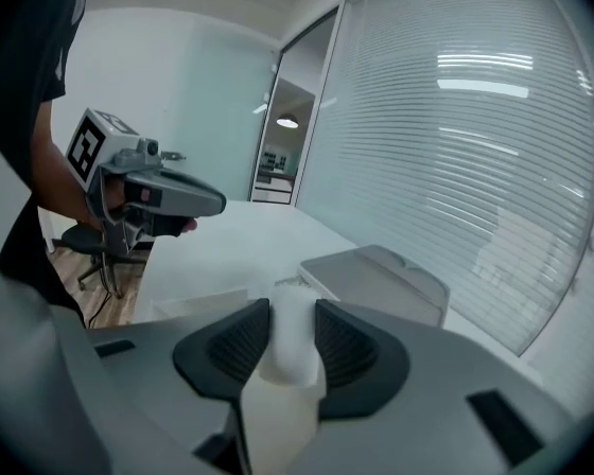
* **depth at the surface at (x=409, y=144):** 40cm
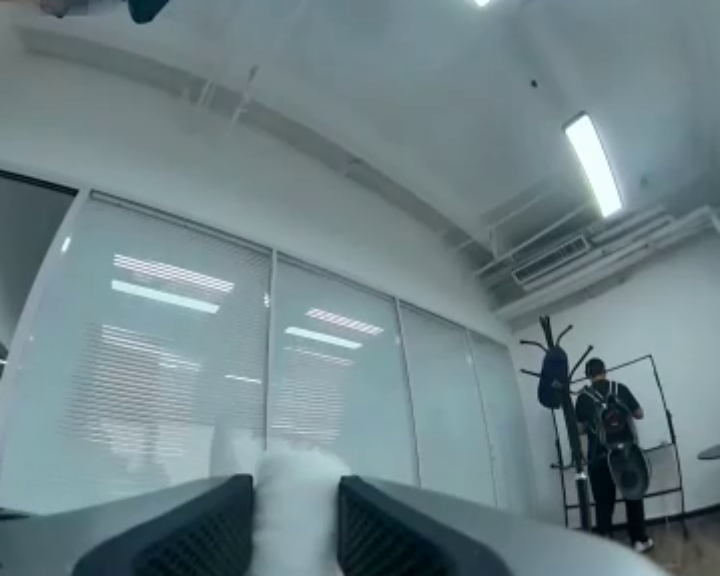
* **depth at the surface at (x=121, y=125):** 144cm
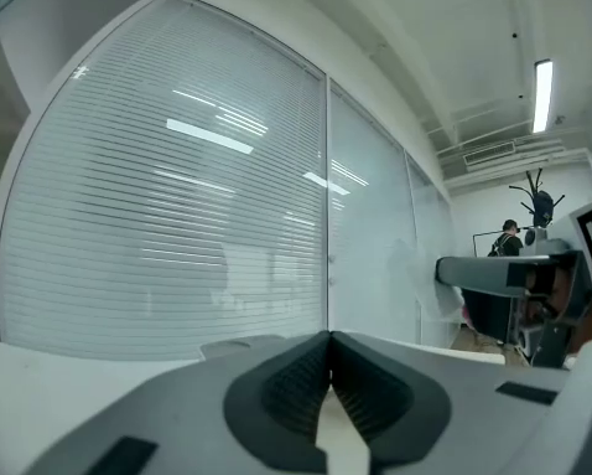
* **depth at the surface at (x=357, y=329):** 81cm
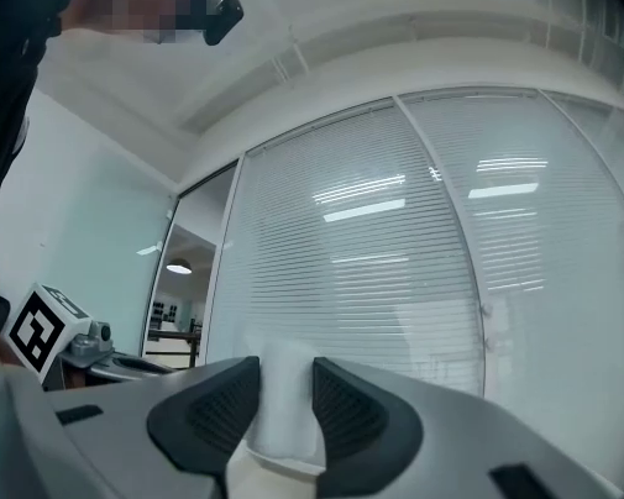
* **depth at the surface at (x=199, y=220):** 217cm
